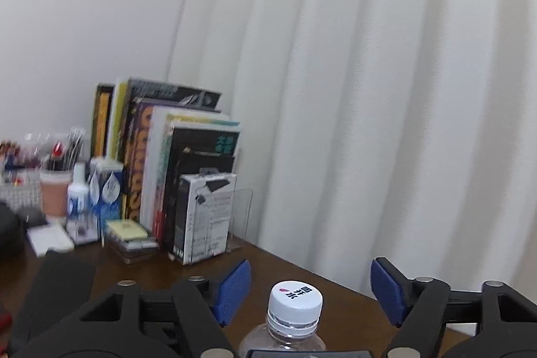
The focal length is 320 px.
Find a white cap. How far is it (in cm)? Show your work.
Location: (295, 306)
Endpoints: (268, 304), (320, 314)
Size in the image = sqrt((320 - 268)^2 + (314 - 304)^2) = 53 px
Real size: about 2.9 cm
Distance from the camera = focal length * real size / size in the image = 320 * 2.9 / 53 = 17.5 cm
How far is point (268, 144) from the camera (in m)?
0.648
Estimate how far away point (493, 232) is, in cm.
46.3
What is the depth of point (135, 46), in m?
0.699
